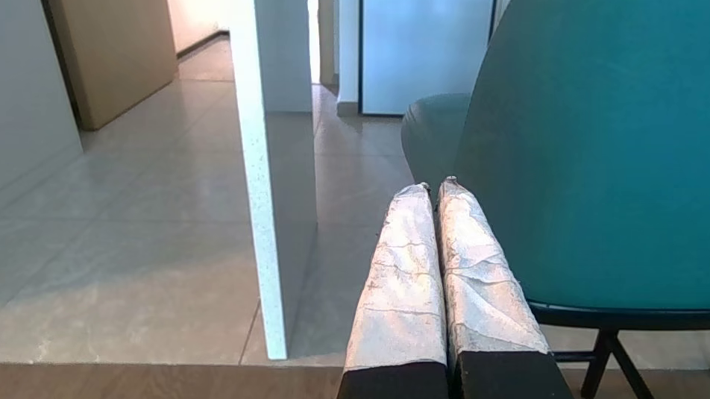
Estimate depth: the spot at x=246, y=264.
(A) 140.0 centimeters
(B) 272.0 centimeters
(A) 140.0 centimeters
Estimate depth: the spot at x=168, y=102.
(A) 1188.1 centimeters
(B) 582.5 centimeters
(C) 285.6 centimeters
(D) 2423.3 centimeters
(C) 285.6 centimeters
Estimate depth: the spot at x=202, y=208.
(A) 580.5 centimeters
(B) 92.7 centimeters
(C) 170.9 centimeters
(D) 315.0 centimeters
(C) 170.9 centimeters
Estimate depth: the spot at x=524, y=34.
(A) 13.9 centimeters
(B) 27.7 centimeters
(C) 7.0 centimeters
(B) 27.7 centimeters
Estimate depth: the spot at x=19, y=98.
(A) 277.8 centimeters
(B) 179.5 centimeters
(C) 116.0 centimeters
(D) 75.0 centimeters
(B) 179.5 centimeters
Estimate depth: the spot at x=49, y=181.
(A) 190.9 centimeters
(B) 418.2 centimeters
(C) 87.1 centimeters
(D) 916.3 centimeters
(A) 190.9 centimeters
